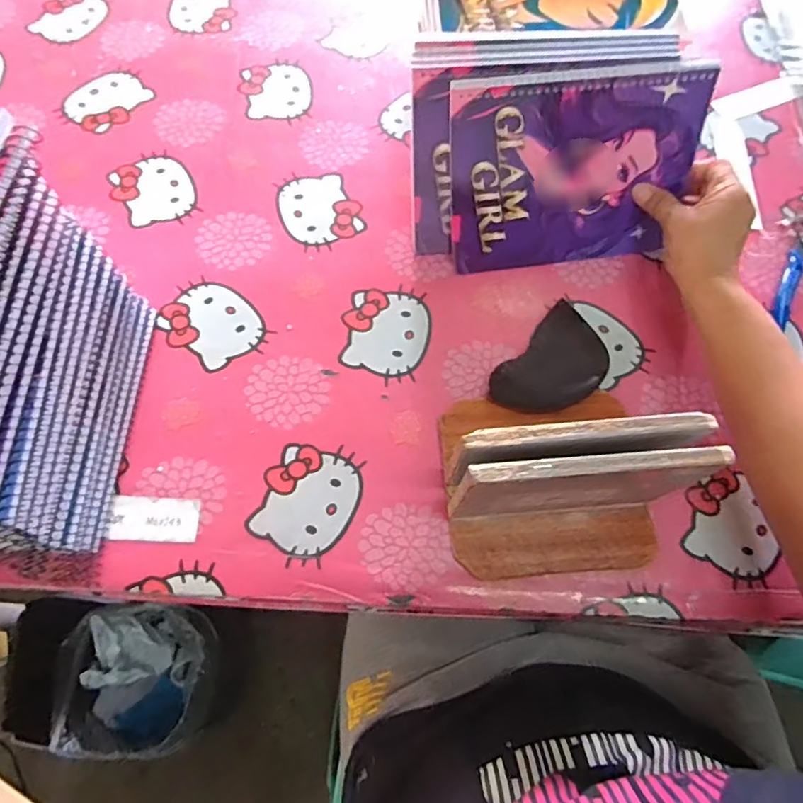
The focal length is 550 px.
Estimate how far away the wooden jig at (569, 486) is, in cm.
36.4
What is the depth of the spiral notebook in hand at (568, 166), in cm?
44.7
